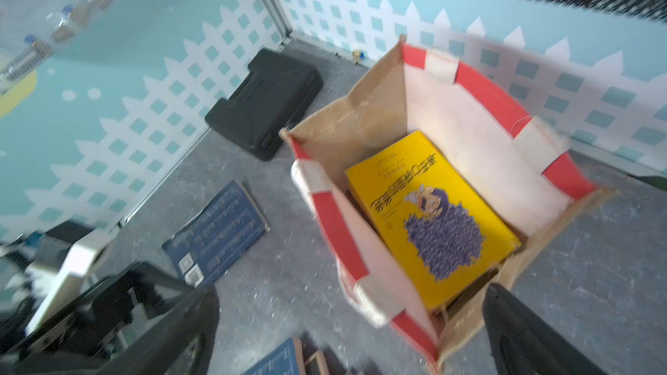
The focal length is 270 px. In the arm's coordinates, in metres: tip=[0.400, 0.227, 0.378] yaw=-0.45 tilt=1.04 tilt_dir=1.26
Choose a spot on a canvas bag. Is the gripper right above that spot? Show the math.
Canvas bag: at (421, 91)
Spot straight below the gripper: (393, 321)
Error right in the picture ≈ 0.052 m
Error up in the picture ≈ 0.254 m
Picture right, in the arm's axes = (cos(yaw), sin(yaw)) = (cos(-0.45), sin(-0.45)) = (0.900, -0.435)
Picture up, in the arm's axes = (-sin(yaw), cos(yaw)) = (0.435, 0.900)
Move = error right · picture right + error up · picture up = 0.052 · (0.900, -0.435) + 0.254 · (0.435, 0.900) = (0.157, 0.206) m
Target = tip + move = (0.400, 0.227) + (0.157, 0.206) = (0.557, 0.433) m
Length of the move = √(0.157² + 0.206²) = 0.259 m
Lined up (within 0.02 m)? 0.259 ≥ 0.02, so no
